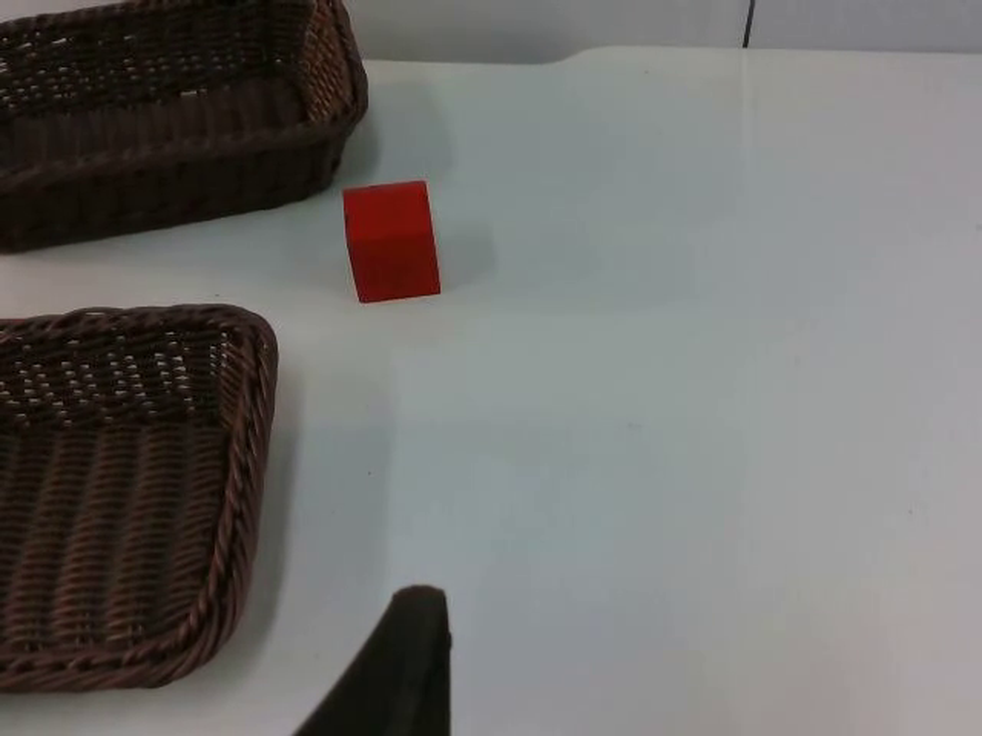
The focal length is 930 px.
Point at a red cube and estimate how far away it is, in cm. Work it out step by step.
Pixel: (387, 218)
Opposite edges: (384, 186), (398, 297)
Size in pixels = √((398 - 384)² + (297 - 186)²) = 112 px
Actual size ≈ 6.5 cm
Depth = focal length · actual size / size in pixels = 930 · 6.5 / 112 = 54.0 cm
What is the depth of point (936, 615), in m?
0.41
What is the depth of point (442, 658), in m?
0.10
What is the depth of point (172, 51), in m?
0.67
